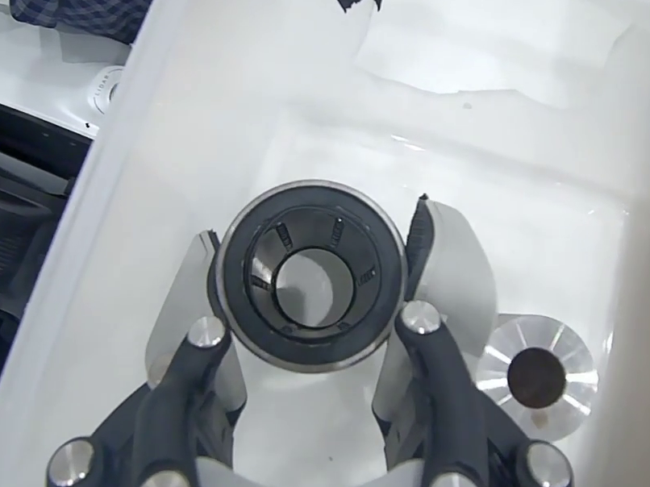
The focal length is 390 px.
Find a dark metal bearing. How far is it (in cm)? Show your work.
Pixel: (323, 223)
Opposite edges: (275, 364), (344, 186)
Apparent span = sqrt((344 - 275)**2 + (364 - 186)**2) = 191 px
Actual span ~ 5.2 cm
Depth = focal length * actual span / apparent span = 390 * 5.2 / 191 = 10.6 cm
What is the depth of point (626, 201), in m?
0.168
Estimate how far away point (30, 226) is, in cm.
47.6
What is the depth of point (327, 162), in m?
0.177
